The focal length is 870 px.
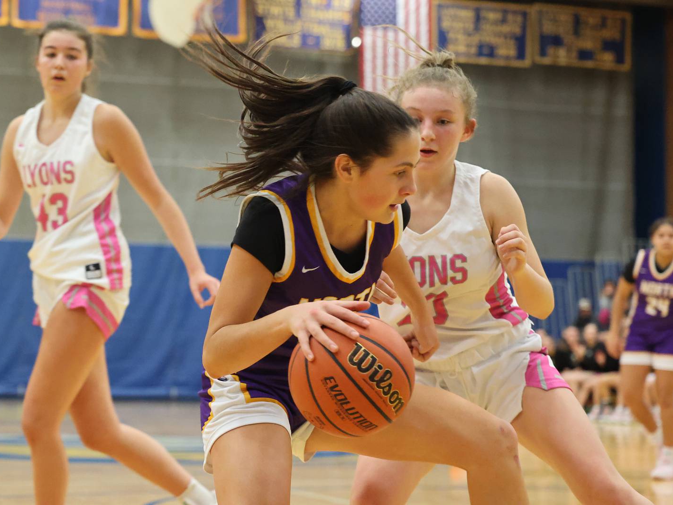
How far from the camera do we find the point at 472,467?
239 centimetres

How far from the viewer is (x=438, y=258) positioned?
2834 mm

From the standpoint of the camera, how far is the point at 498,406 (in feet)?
9.10

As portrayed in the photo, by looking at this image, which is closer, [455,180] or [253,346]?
[253,346]

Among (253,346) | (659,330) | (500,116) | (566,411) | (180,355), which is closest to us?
(253,346)

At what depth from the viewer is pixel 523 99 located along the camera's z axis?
1419 centimetres

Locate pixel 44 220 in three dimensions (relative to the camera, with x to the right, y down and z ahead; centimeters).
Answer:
(-121, -13, 359)

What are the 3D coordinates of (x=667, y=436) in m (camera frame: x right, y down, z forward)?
(2.34, 1.30, 6.13)

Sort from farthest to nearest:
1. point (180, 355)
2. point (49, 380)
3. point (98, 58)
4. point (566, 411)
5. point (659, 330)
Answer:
point (180, 355) → point (659, 330) → point (98, 58) → point (49, 380) → point (566, 411)

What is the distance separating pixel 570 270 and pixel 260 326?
40.5 ft

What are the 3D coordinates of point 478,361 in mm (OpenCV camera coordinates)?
(461, 354, 2824)

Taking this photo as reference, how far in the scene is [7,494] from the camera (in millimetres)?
4504

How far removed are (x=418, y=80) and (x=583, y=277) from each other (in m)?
11.6

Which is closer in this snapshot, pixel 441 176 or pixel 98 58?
pixel 441 176

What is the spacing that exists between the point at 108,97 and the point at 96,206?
30.9ft

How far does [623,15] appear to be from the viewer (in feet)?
47.1

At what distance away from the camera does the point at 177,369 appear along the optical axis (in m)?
11.9

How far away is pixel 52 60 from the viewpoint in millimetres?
3647

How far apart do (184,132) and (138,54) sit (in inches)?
51.1

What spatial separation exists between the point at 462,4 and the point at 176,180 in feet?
17.1

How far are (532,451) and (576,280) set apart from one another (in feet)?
37.7

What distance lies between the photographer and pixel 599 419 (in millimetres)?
10288

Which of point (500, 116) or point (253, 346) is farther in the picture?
point (500, 116)
